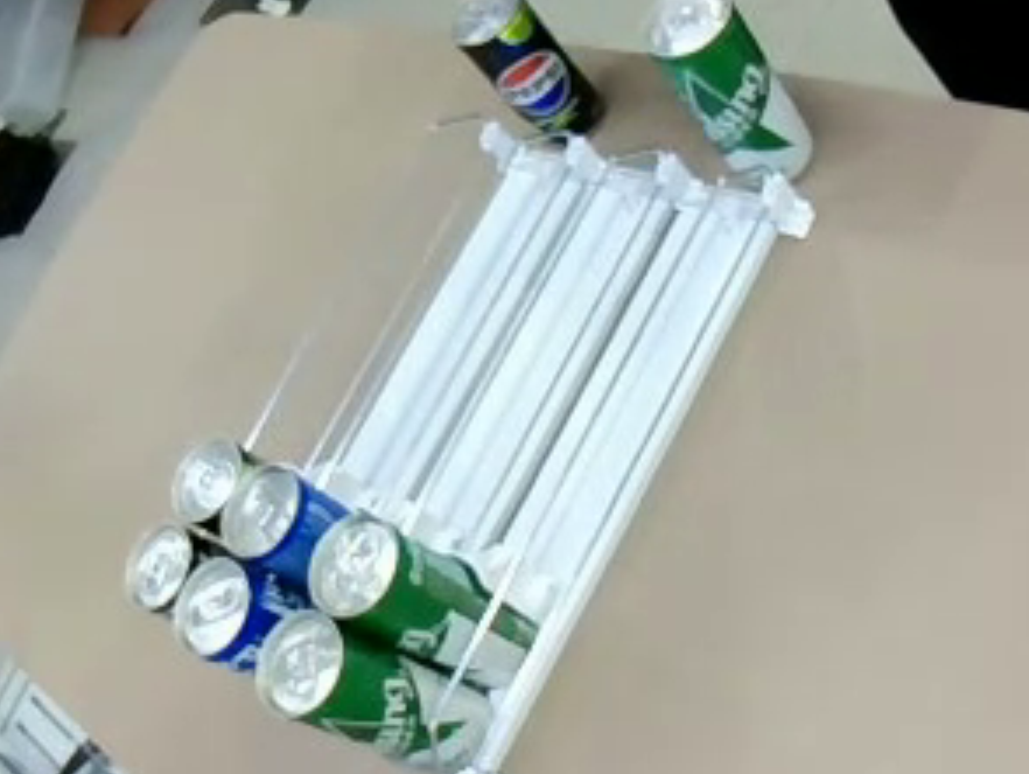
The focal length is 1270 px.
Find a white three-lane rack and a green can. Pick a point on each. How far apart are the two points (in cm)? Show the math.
White three-lane rack: at (516, 404), depth: about 75.7 cm
Green can: at (701, 40), depth: about 63.3 cm
Difference across the image: about 21.0 cm
Depth difference = 75.7 - 63.3 = 12.4 cm
Straight-line distance = sqrt(difference across the image^2 + depth difference^2) = sqrt(21.0^2 + 12.4^2) = 24.4 cm
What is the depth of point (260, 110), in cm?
105.8
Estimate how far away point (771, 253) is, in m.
0.71
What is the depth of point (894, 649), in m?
0.58
